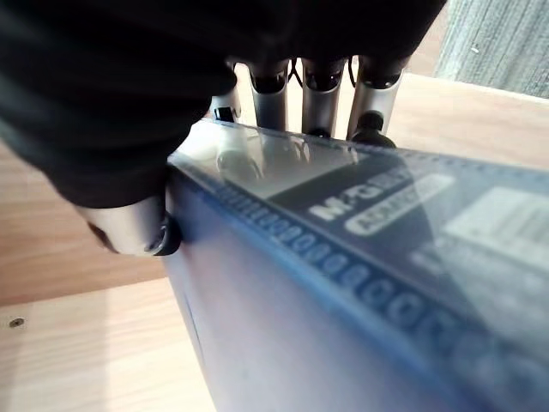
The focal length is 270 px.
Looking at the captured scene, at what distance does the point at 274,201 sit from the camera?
64 mm

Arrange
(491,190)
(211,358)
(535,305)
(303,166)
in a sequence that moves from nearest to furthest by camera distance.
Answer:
(535,305), (491,190), (303,166), (211,358)

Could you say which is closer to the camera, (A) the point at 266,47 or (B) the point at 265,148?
(A) the point at 266,47

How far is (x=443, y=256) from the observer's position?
43mm

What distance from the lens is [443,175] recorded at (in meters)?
0.063

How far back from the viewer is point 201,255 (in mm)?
94

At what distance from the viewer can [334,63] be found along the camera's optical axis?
10.8 cm

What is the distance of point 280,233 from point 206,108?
0.036 m

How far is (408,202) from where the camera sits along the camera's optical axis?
0.185 ft

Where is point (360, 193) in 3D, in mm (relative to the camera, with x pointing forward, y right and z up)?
(61, 22, 6)

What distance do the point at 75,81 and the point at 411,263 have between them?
6.3 centimetres

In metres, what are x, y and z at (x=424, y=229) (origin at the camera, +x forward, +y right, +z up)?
(0.049, 0.029, -0.002)

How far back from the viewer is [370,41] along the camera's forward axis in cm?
7.3

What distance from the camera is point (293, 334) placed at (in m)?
0.056

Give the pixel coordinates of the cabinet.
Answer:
(78,344)

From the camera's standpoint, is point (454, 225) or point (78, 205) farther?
point (78, 205)

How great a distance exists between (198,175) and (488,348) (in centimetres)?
7.5

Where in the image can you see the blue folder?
(360, 284)

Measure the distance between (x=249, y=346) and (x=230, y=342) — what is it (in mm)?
19
